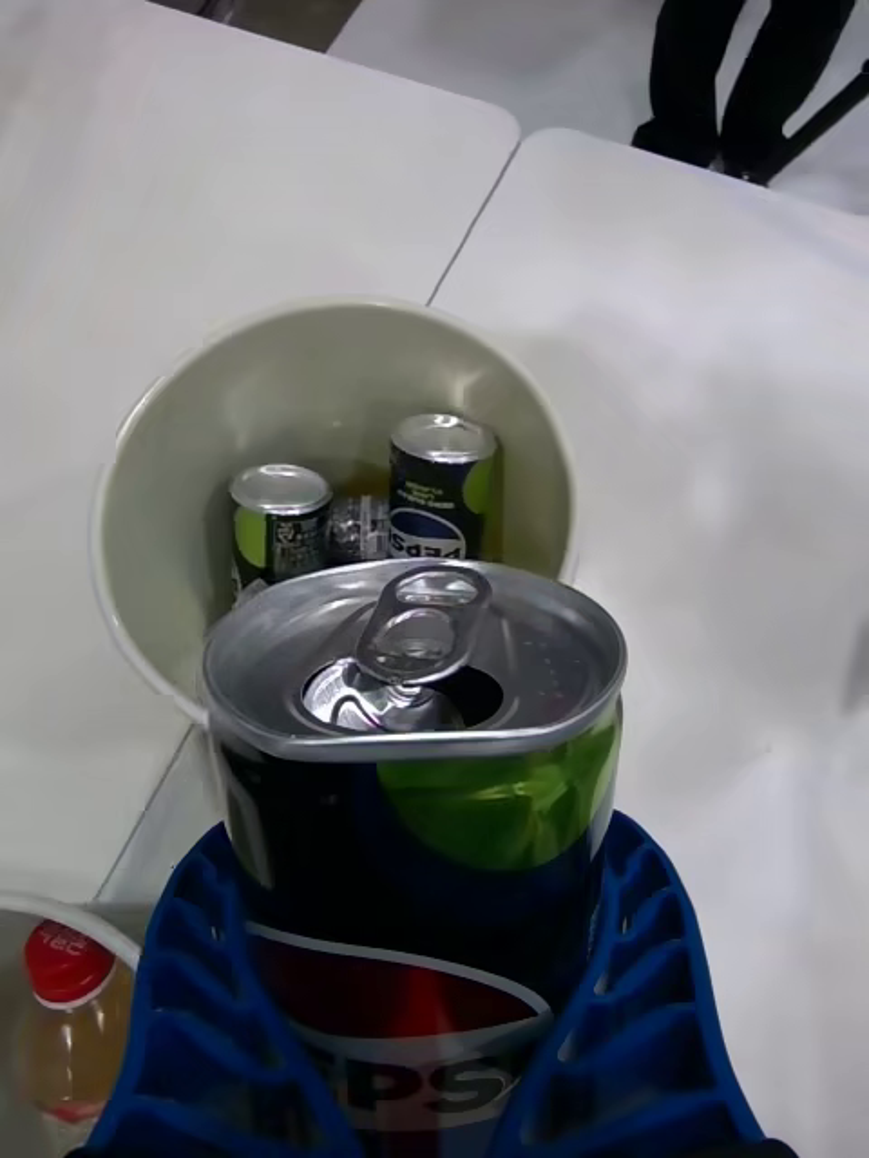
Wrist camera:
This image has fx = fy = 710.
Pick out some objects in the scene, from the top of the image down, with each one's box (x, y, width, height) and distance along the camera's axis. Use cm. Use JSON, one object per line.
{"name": "white bucket", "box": [92, 300, 484, 424], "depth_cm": 37.3}
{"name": "clear plastic bottle", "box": [18, 921, 114, 237], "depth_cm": 29.9}

